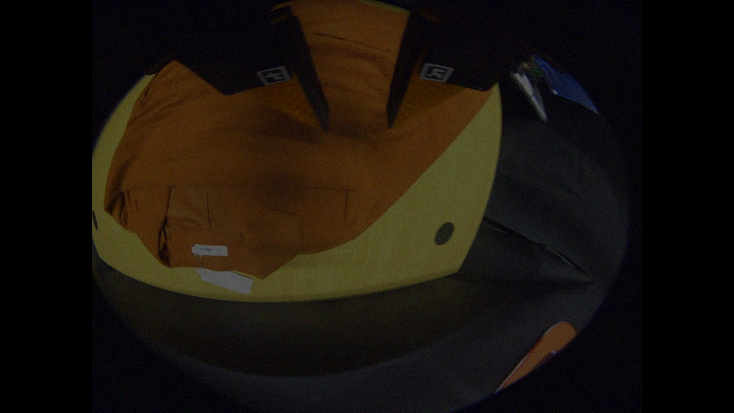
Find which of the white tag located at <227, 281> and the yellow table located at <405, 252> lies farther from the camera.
yellow table
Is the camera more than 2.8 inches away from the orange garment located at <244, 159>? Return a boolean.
true
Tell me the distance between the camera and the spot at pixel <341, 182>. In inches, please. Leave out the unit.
8.8
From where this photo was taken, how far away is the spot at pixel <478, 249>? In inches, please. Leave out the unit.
19.9
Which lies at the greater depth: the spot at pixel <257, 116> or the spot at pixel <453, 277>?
spot at pixel <453, 277>
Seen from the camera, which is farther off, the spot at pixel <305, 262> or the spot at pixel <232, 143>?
spot at pixel <305, 262>
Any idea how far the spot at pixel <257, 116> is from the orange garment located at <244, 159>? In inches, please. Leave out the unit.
2.2
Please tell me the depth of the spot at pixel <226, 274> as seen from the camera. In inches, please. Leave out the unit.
8.2
